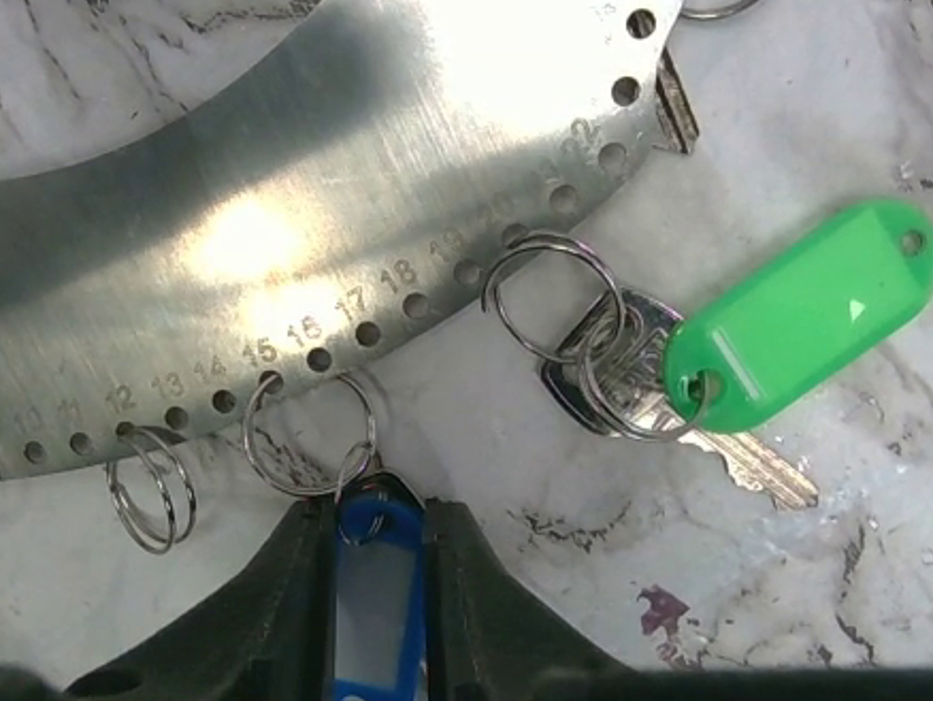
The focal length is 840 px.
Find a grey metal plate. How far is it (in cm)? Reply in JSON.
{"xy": [463, 96], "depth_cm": 13.7}
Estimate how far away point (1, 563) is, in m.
0.165
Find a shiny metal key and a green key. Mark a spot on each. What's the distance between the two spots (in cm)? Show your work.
Shiny metal key: at (627, 378), depth ≈ 14.4 cm
Green key: at (859, 275), depth ≈ 13.3 cm
Difference in the image plane ≈ 3.8 cm
Depth difference = 14.4 − 13.3 = 1.1 cm
Distance = √(difference in the image plane² + depth difference²) = √(3.8² + 1.1²) = 4.0 cm
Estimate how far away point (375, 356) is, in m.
0.148
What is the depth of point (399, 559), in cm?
15.4
